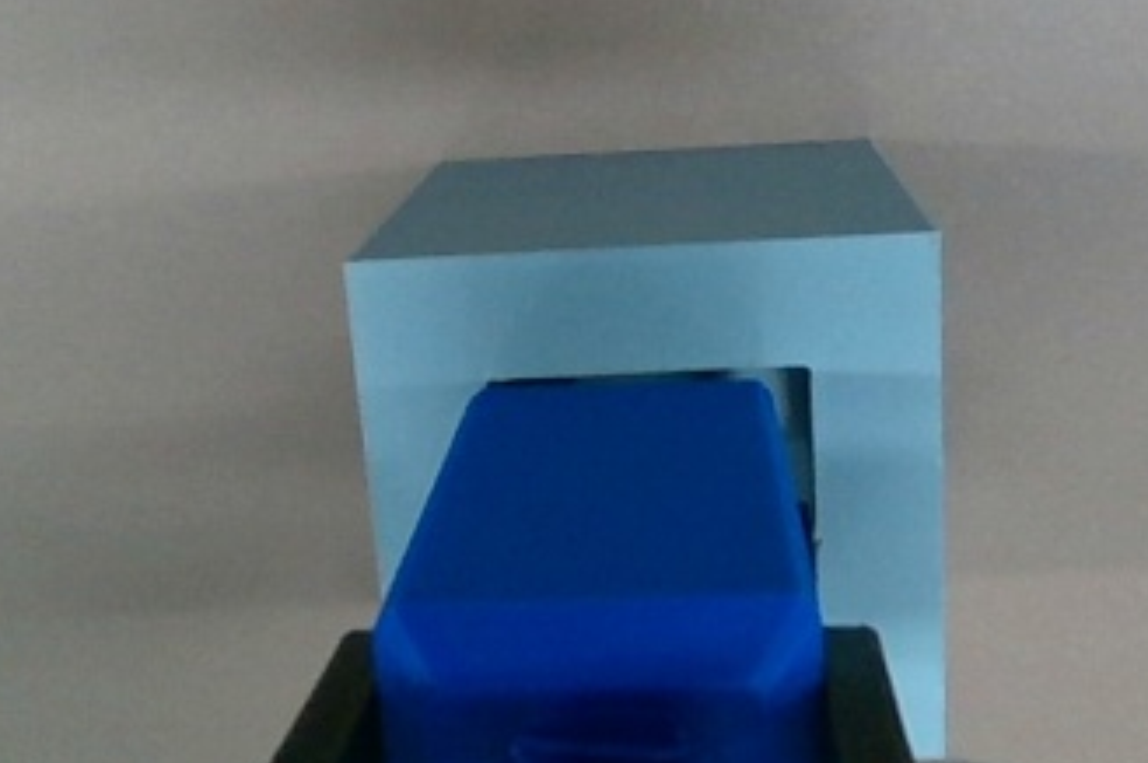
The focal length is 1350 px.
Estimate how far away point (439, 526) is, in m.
0.16
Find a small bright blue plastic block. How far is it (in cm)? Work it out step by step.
Position in the image: (600, 624)
Edge pixels: (388, 710), (818, 698)
Size in the image = sqrt((818 - 388)^2 + (710 - 698)^2) = 430 px
Real size: about 4.3 cm
Distance = focal length * real size / size in the image = 1350 * 4.3 / 430 = 13.5 cm
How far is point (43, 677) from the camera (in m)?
0.30
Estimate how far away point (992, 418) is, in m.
0.29
